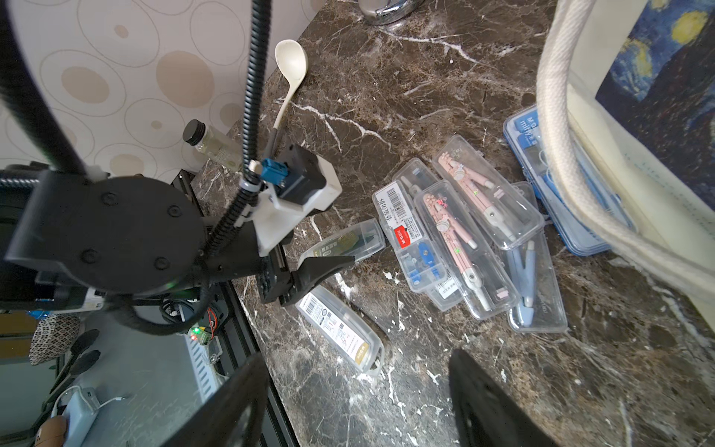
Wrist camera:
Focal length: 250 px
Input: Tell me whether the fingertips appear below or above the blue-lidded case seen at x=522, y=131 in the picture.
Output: Below.
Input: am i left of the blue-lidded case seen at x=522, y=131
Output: yes
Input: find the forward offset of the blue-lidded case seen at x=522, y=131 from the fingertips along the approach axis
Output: About 230mm.
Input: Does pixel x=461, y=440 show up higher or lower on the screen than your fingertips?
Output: Lower.
